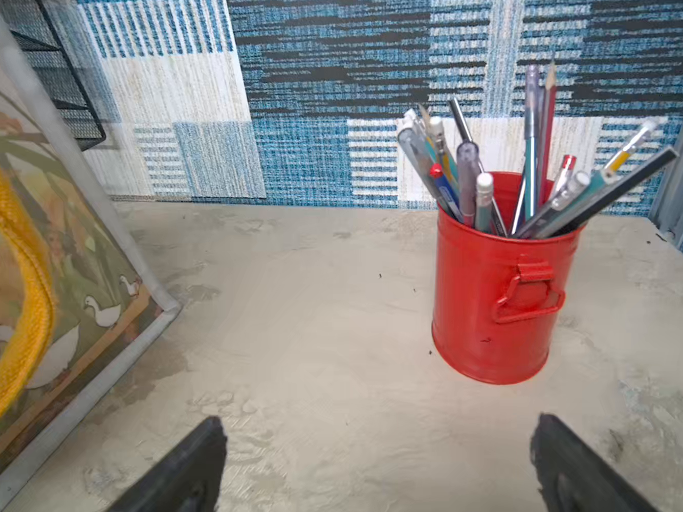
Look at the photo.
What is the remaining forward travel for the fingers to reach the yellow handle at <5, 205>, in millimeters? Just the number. 86
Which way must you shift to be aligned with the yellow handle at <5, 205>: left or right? left
